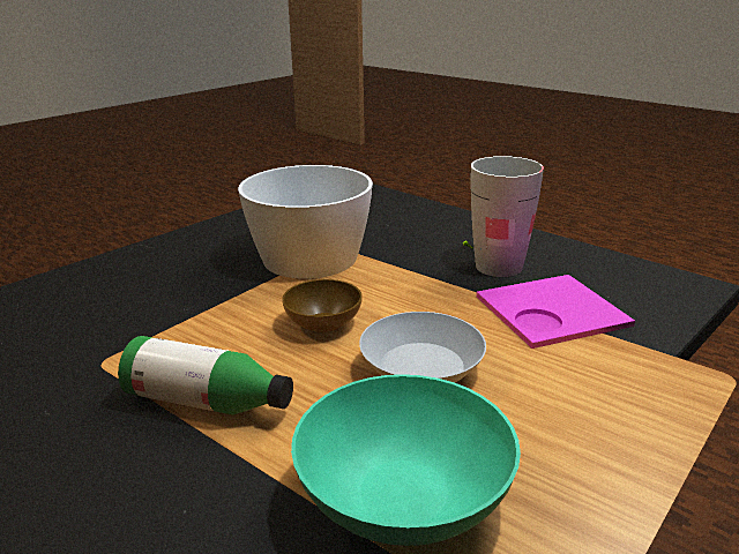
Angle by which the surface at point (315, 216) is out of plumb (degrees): 6
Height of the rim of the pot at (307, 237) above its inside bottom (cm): 10.8
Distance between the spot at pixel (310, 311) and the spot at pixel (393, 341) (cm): 12.6
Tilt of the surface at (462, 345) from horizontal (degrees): 51
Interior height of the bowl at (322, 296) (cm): 3.3
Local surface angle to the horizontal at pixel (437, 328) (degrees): 54
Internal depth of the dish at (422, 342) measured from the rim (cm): 2.8
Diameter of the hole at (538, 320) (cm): 5.4
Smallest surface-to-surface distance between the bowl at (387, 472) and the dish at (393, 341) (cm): 3.4
